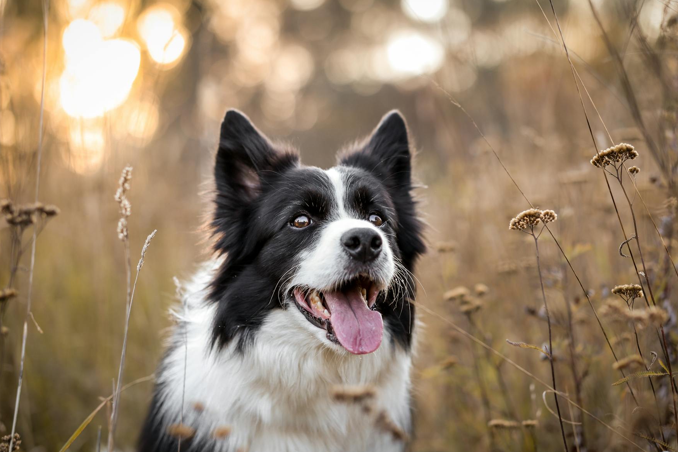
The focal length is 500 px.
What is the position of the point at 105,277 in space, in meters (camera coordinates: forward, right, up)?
(4.60, -2.14, -0.47)

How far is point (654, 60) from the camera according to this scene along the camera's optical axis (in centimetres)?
182

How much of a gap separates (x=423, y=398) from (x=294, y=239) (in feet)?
7.47

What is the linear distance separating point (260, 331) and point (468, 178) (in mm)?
2860

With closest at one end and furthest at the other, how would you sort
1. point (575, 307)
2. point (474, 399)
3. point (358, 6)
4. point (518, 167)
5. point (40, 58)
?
point (575, 307) < point (474, 399) < point (40, 58) < point (518, 167) < point (358, 6)

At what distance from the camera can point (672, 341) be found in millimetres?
2333

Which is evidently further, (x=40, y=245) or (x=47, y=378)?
(x=40, y=245)

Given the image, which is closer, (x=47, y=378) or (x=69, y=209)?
(x=47, y=378)

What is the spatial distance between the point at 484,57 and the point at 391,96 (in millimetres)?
14106

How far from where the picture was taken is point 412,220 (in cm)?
332

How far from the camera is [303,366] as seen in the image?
2.66 metres

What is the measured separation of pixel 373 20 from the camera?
2063 centimetres

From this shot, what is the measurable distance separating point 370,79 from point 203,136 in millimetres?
15516

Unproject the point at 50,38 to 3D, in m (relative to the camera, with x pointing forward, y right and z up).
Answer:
(4.43, -2.53, 1.64)

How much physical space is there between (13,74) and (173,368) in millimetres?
2842

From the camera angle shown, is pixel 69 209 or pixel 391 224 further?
pixel 69 209

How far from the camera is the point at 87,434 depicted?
3698mm

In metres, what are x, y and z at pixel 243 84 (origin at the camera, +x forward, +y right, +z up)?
(10.76, -2.06, 3.05)

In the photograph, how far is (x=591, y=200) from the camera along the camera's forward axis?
3782 millimetres

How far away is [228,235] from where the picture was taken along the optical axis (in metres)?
2.97

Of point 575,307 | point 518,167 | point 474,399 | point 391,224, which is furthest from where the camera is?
point 518,167

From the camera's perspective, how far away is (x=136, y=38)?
4.53m

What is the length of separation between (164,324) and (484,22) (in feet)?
21.3
